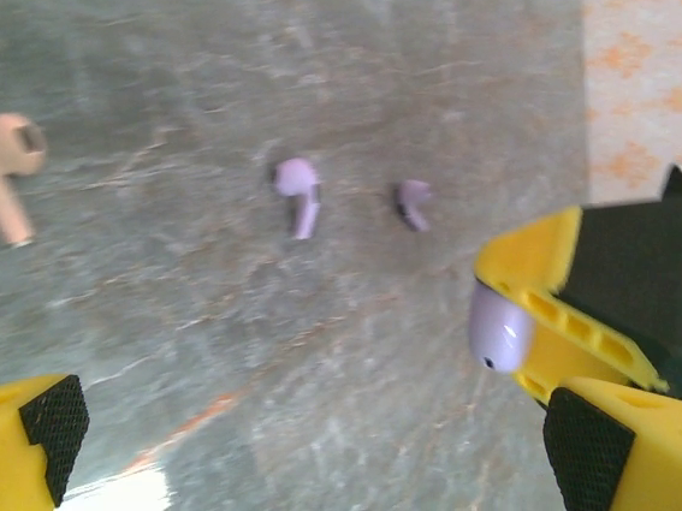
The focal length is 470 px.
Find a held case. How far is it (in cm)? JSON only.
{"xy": [496, 324], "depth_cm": 17.3}
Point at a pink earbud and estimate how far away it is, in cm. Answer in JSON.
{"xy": [6, 174], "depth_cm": 12.2}
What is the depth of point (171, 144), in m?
0.157
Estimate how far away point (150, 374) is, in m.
0.149
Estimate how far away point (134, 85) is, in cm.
14.8
